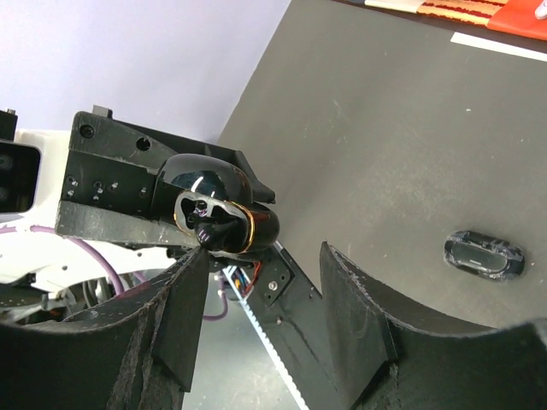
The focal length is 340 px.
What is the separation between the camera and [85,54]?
536mm

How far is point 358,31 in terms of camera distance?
48.3 centimetres

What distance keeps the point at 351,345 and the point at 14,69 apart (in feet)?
2.08

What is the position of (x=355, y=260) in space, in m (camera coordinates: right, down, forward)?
(0.105, 0.068, 0.427)

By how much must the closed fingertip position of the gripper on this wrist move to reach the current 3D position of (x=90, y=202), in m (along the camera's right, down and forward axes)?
(-0.107, -0.024, 0.052)

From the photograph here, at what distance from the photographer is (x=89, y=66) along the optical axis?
548mm

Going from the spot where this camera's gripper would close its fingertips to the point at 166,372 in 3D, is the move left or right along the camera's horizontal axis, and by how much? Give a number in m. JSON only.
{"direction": "left", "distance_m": 0.024}

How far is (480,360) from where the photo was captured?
0.04m

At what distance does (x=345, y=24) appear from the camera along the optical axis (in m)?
0.50

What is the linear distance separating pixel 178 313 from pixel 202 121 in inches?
25.99

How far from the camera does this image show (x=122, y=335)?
0.06 m

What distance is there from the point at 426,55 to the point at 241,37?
37.3cm

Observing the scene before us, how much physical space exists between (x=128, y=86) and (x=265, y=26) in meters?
0.28

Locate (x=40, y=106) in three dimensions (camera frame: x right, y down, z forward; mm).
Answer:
(-385, -168, 548)

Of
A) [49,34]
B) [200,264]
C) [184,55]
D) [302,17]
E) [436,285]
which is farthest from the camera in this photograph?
[184,55]

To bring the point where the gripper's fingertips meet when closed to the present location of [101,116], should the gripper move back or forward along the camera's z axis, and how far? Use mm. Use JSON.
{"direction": "forward", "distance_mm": 37}

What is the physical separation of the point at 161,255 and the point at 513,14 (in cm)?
48.1

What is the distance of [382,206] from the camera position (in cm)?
41.3

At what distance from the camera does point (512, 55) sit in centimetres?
33.7

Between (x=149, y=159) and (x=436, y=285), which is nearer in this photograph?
(x=149, y=159)

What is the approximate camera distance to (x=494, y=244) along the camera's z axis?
30.3 cm

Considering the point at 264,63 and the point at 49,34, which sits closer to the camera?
the point at 49,34

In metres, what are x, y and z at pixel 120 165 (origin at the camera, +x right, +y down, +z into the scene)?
(-0.093, -0.026, 0.202)

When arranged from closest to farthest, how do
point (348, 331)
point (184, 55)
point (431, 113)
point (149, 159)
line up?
point (348, 331) → point (149, 159) → point (431, 113) → point (184, 55)

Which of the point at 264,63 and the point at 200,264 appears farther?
the point at 264,63

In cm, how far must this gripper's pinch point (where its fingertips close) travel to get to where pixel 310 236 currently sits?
34.2

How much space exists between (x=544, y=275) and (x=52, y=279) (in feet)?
1.80
